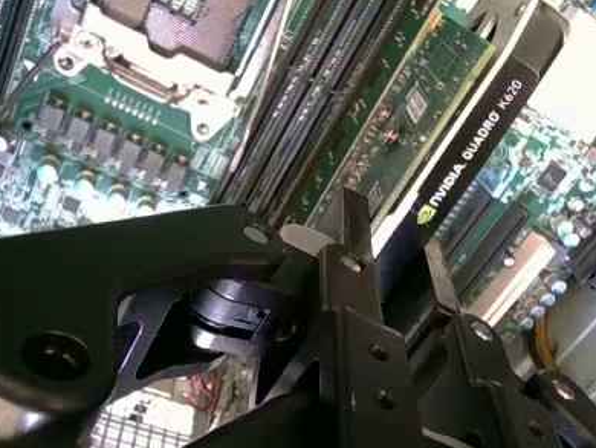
<question>Please report the distance between the lens and the spot at <31, 360>. In millimeters, please. Roughly is fine. Answer in JSON.</question>
<answer>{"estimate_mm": 68}</answer>
<question>Along the camera's depth axis, how much farther is the spot at <257, 97> than the gpu near <480, 127> in millimeters? Roughly is fine. Answer in JSON.</question>
<answer>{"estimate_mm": 127}</answer>
<question>Length of the straight line joining the gpu near <480, 127> and the spot at <31, 360> in millimeters? Roughly is fine. Answer in JSON.</question>
<answer>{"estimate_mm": 96}</answer>
